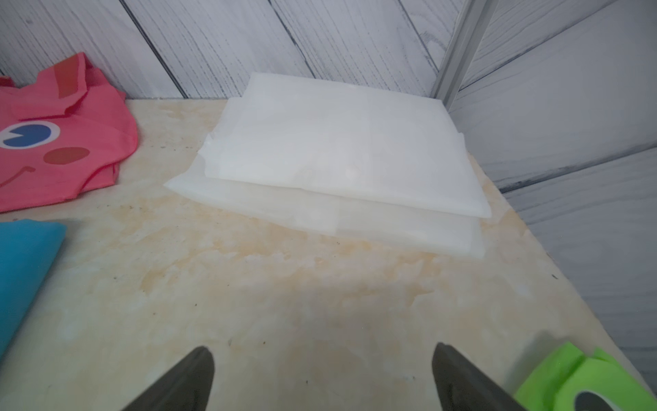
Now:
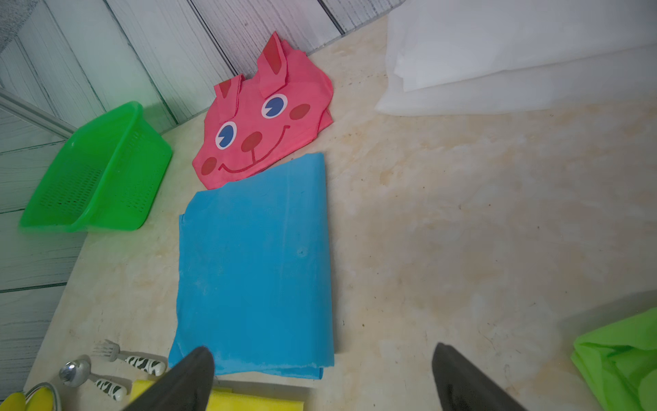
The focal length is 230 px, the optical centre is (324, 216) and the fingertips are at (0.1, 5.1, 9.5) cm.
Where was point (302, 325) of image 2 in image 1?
out of view
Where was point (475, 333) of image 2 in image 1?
out of view
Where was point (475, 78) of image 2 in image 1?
[277, 187]
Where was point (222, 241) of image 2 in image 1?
out of view
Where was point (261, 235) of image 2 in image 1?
out of view
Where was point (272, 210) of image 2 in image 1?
out of view
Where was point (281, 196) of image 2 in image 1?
out of view
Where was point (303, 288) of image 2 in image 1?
out of view
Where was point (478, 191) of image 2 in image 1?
[257, 320]
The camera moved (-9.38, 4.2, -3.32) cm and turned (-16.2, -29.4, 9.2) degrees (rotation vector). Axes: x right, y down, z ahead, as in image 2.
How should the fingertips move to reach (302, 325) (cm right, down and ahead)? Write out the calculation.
Match in image 1: out of view, so can't triangulate
Depth ≈ 21.7 cm
Right of the camera ≈ -2.1 cm
Down from the camera ≈ 9.6 cm
From the fingertips = (right, down, depth) - fingertips = (-2.1, 9.6, 21.7) - (0.1, 5.1, 9.5) = (-2.2, 4.5, 12.2) cm
Between the fingers? no
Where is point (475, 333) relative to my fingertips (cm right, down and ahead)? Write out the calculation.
Match in image 1: out of view, so can't triangulate
Depth ≈ 18.2 cm
Right of the camera ≈ 12.0 cm
Down from the camera ≈ 8.6 cm
From the fingertips = (right, down, depth) - fingertips = (12.0, 8.6, 18.2) - (0.1, 5.1, 9.5) = (11.9, 3.5, 8.7) cm
Between the fingers? no
